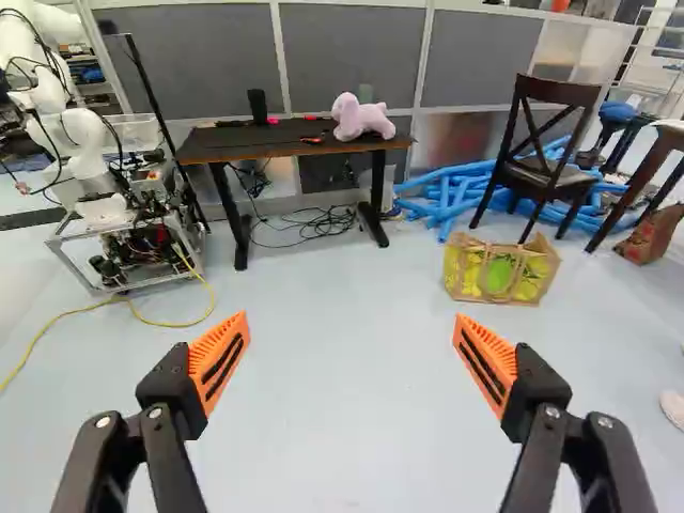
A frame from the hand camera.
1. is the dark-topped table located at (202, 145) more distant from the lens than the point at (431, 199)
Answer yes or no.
no
